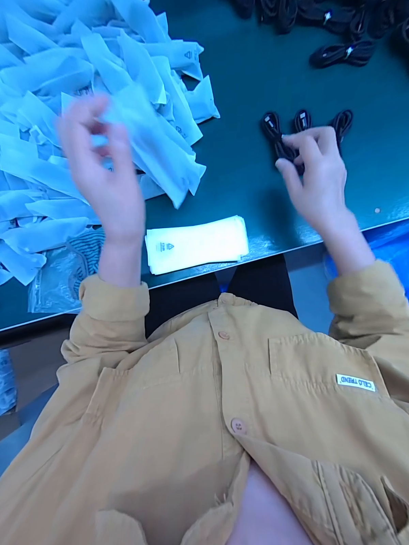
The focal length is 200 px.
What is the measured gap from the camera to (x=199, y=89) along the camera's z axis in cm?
37.0

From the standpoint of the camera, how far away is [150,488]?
0.443 ft

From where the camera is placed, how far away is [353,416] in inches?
6.81

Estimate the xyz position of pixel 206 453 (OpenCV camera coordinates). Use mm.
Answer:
(1, 137, 151)

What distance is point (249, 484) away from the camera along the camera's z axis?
13.7cm

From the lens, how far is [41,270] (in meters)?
0.39

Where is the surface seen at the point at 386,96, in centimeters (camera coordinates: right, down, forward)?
(38.2, -36.8, 41.9)

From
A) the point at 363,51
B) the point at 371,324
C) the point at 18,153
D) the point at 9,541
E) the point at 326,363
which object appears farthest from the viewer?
the point at 363,51

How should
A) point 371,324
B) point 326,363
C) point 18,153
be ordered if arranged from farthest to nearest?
point 18,153 > point 371,324 > point 326,363

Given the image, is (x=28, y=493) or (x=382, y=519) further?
(x=28, y=493)

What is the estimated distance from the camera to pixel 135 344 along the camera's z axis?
0.979ft

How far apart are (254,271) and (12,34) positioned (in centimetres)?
71.4

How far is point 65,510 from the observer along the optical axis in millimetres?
129

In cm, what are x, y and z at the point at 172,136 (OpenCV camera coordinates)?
(-5.8, -24.5, 35.9)

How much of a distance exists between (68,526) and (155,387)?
0.296 feet

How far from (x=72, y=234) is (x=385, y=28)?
28.00 inches

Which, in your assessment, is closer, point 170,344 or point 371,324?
point 170,344

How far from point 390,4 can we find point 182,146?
47.1 centimetres

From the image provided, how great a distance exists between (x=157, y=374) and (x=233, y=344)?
8.6 cm

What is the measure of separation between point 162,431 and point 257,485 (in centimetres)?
7.8

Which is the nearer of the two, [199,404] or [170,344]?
[199,404]

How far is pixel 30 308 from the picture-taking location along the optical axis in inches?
15.08

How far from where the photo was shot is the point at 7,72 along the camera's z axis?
32.9 centimetres
